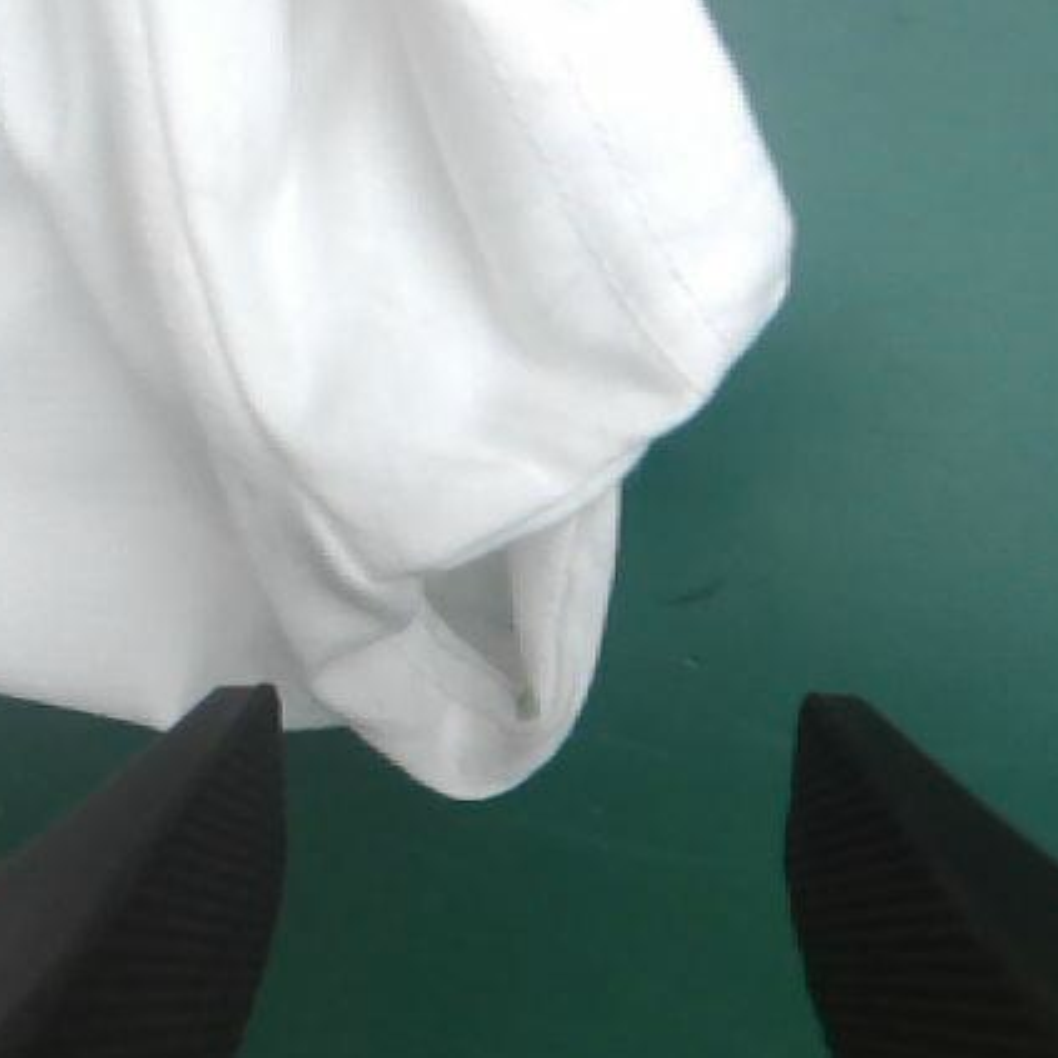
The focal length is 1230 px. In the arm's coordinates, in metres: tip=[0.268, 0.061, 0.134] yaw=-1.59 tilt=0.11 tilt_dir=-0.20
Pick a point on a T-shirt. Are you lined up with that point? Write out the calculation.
T-shirt: at (231, 288)
Spot straight below the gripper: (528, 603)
Gap right in the picture ≈ -0.036 m
Gap up in the picture ≈ 0.043 m
Picture right, in the arm's axes = (cos(yaw), sin(yaw)) = (cos(-1.59), sin(-1.59)) = (-0.019, -1.000)
Picture up, in the arm's axes = (-sin(yaw), cos(yaw)) = (1.000, -0.019)
Move = gap right × picture right + gap up × picture up = -0.036 × (-0.019, -1.000) + 0.043 × (1.000, -0.019) = (0.044, 0.035) m
New position = tip + move = (0.268, 0.061) + (0.044, 0.035) = (0.312, 0.096) m
Length of the move = √(0.044² + 0.035²) = 0.056 m
Lined up (within 0.02 m)? 0.056 ≥ 0.02, so no
